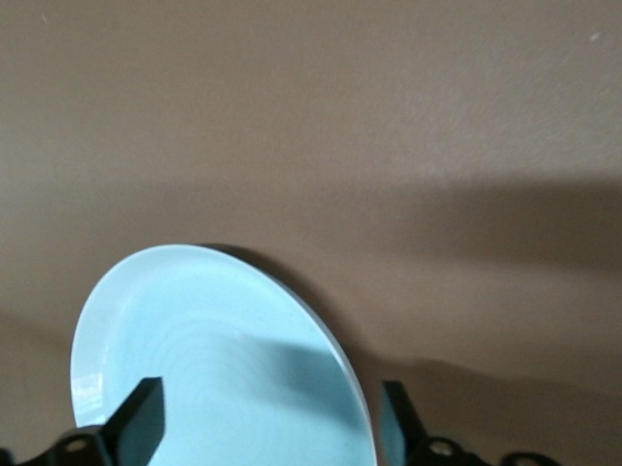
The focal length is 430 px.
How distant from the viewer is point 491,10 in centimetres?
14.8

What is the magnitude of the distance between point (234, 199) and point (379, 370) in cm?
10.1

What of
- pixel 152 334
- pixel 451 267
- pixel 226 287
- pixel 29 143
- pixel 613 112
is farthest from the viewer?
pixel 29 143

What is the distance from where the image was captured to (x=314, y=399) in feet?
0.616

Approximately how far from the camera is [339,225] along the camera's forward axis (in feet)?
0.596

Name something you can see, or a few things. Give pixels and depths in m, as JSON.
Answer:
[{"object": "plate", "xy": [223, 384], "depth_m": 0.212}]

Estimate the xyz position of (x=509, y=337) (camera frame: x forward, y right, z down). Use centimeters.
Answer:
(15.6, 7.2, 3.8)

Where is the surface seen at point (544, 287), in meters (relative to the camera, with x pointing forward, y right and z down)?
(0.150, 0.081, 0.019)

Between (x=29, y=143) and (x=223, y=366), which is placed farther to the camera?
(x=29, y=143)

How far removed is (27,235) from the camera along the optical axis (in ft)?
0.927

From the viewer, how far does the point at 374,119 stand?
170mm

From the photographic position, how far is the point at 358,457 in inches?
6.94

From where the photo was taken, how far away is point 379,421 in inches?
7.27

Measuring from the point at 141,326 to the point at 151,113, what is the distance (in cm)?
11.4

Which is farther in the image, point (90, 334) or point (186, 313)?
point (90, 334)

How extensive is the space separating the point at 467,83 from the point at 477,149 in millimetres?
23

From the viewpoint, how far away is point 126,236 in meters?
0.241

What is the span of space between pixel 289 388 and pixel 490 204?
11.7 centimetres
